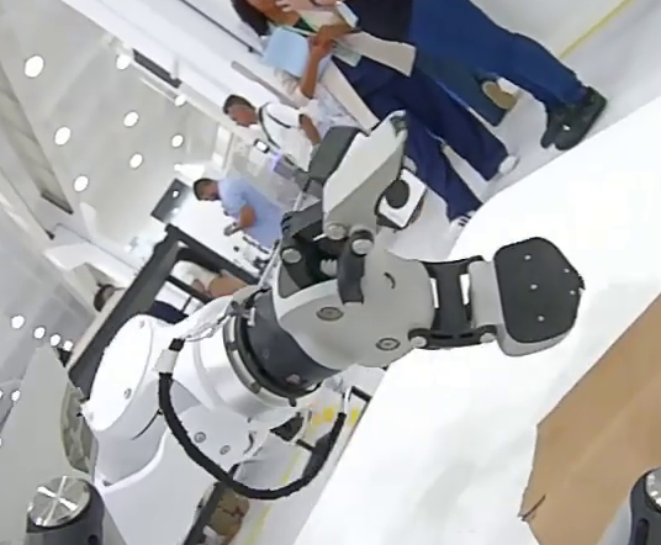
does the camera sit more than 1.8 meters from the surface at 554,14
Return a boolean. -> true
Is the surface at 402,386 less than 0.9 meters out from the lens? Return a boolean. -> true
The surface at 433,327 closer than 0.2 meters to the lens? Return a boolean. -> false
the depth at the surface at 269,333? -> 0.301 meters
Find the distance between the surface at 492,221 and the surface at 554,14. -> 3.197 meters
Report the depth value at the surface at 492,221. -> 0.692 meters
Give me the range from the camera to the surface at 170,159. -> 5.308 meters
